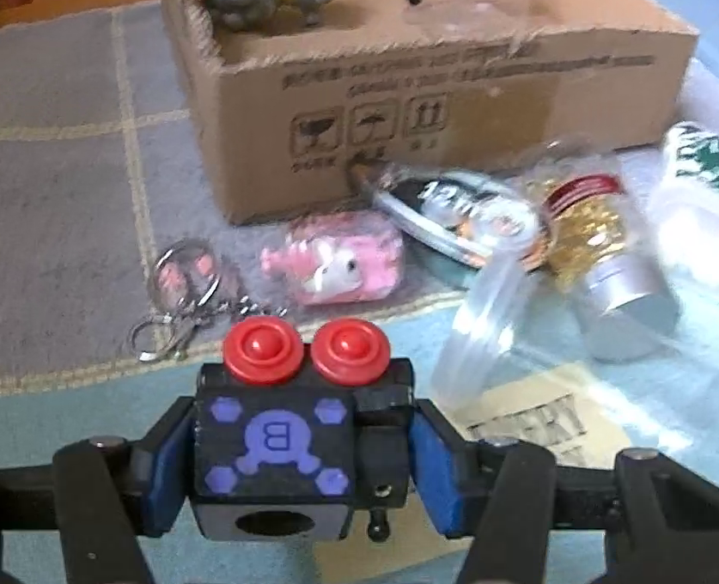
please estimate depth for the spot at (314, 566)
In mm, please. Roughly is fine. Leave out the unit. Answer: 178
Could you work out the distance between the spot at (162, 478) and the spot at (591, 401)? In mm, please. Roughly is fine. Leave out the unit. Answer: 170
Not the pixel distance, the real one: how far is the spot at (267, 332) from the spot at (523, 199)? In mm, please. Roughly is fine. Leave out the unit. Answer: 139
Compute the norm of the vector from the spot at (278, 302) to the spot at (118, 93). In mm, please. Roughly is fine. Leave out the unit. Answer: 172
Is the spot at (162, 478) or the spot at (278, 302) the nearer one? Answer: spot at (162, 478)
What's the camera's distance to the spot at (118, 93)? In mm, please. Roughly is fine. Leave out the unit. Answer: 323
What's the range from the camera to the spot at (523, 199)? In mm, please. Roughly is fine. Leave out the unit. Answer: 244
